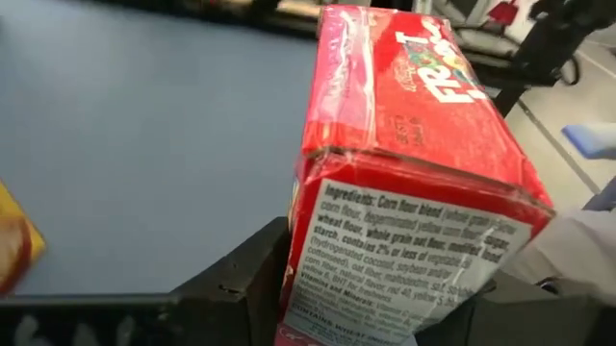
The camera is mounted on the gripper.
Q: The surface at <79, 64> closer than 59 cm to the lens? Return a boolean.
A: True
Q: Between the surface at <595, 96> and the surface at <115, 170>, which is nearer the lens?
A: surface at <115, 170>
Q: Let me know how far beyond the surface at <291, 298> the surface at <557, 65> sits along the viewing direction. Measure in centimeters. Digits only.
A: 42.8
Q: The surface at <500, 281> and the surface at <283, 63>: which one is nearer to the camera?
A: surface at <500, 281>
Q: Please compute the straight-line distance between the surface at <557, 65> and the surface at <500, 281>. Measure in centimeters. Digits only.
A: 60.7
